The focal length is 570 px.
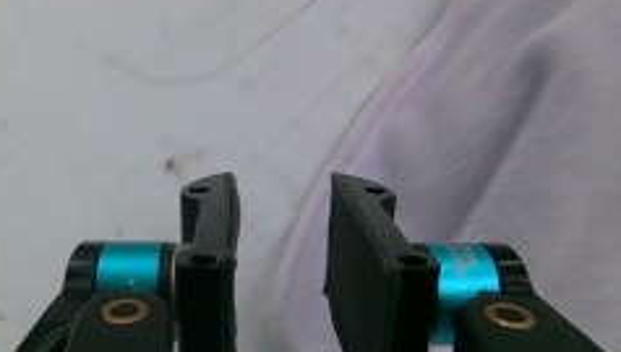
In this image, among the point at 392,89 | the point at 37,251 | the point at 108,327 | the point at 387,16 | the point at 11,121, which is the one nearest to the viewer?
the point at 108,327

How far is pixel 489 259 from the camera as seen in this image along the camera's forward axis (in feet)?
0.28

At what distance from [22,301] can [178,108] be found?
79 millimetres

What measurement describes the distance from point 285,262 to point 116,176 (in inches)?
2.28

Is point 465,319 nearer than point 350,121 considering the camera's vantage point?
Yes

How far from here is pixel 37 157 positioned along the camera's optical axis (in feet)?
0.55

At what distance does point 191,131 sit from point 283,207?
0.04m

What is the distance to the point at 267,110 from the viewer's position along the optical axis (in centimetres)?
19.0

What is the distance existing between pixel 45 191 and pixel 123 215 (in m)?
0.03

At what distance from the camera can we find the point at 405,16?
0.23 meters

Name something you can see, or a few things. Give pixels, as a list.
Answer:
- towel (590, 118)

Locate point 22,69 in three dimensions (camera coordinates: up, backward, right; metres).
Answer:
(0.037, -0.185, -0.100)

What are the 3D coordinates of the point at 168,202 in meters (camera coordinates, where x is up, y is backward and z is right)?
(-0.008, -0.165, -0.043)

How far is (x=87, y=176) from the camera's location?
166 mm

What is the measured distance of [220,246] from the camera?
3.24 inches

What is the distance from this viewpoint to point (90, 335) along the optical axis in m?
0.06

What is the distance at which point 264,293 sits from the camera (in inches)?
6.09

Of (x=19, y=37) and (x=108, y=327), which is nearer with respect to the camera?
(x=108, y=327)
